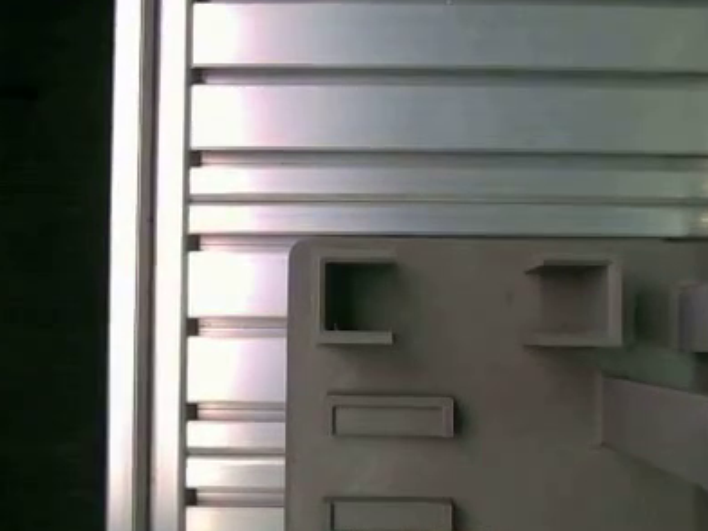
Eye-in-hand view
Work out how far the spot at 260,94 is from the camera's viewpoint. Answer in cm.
34.8
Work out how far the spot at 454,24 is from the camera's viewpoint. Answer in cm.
34.8
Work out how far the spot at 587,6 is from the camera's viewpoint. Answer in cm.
34.7
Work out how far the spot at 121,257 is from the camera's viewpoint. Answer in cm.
34.0
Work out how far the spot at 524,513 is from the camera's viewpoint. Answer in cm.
31.9
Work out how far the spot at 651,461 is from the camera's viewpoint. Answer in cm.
26.4
